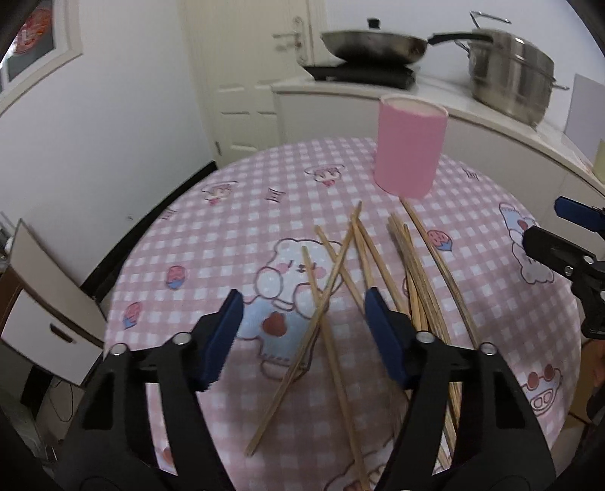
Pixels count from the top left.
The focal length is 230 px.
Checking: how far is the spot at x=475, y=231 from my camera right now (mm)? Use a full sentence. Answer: The camera sees the spot at x=475, y=231 at a depth of 213 mm.
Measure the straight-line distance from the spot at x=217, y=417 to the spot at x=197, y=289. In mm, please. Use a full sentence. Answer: A straight line from the spot at x=217, y=417 to the spot at x=197, y=289 would be 118 mm long.
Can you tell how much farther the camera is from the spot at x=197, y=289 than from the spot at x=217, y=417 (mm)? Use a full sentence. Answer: The spot at x=197, y=289 is farther from the camera than the spot at x=217, y=417 by 80 mm.
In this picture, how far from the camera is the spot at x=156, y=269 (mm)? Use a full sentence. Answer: The spot at x=156, y=269 sits 217 mm from the camera.
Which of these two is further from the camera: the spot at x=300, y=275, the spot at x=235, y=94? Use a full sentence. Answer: Depth comparison of the spot at x=300, y=275 and the spot at x=235, y=94: the farther is the spot at x=235, y=94.
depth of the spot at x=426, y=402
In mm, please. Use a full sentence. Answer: The range from the camera to the spot at x=426, y=402 is 44 mm.
